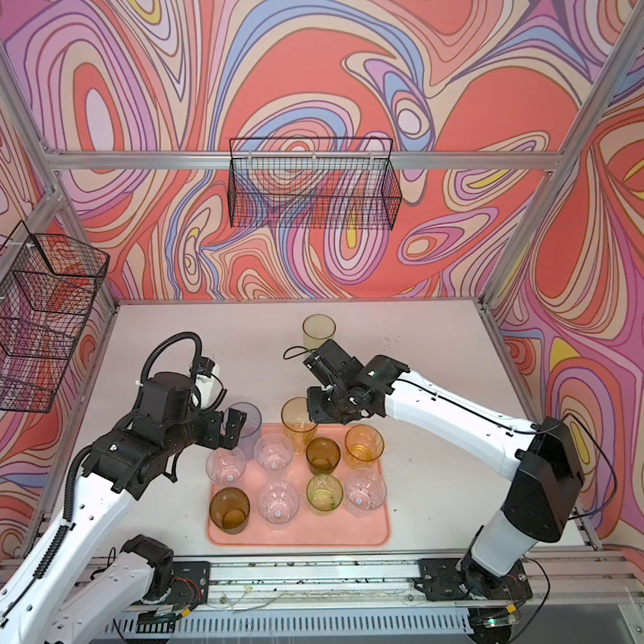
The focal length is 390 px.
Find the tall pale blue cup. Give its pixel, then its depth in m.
(247, 444), 0.849 m
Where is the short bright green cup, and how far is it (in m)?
(324, 492), 0.851 m
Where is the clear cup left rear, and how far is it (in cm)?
(226, 467), 88.4 cm
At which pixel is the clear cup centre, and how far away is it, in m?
(365, 489), 0.854 m
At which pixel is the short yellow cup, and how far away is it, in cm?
(363, 445), 92.1 cm
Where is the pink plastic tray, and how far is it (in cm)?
(285, 498), 83.1 cm
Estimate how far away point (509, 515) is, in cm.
49.3
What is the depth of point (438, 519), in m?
0.84
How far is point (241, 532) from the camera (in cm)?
81.0
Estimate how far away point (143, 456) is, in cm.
49.0
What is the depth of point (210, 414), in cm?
64.7
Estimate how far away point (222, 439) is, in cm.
66.5
